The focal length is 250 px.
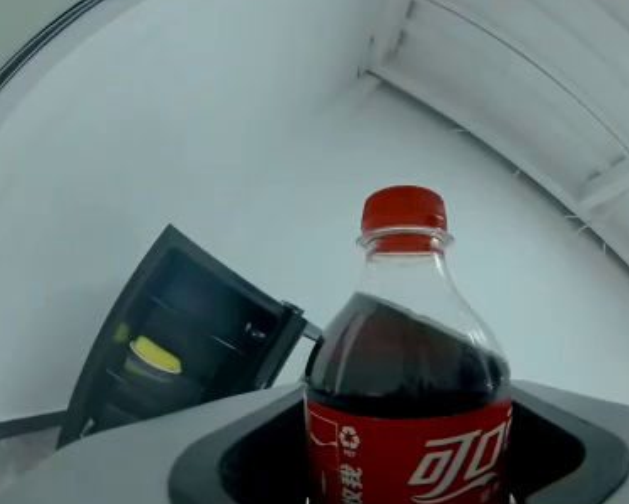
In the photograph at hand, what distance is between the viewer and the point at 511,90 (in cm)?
119.0

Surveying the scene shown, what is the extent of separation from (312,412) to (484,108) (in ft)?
7.009

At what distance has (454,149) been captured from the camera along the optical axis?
1.588 metres

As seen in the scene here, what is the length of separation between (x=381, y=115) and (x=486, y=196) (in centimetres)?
96.5

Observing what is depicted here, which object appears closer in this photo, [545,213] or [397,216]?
[397,216]

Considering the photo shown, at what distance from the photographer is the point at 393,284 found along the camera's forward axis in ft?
0.279

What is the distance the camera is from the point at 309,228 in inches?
56.99

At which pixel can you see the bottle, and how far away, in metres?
[407,447], 0.059 metres

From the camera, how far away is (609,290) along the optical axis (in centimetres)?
119.0

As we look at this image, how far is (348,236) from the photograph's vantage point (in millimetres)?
1423

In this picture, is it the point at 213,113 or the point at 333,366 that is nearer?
the point at 333,366

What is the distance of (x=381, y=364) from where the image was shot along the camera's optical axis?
7.1 cm

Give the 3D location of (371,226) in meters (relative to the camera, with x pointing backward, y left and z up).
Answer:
(-0.092, -0.021, 0.009)

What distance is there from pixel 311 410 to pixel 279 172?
156.3 centimetres

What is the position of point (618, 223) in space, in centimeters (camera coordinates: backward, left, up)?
(-112.7, -244.4, 26.8)

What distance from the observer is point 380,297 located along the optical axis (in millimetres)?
85

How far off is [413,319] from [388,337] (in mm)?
10

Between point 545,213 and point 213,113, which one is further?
point 545,213
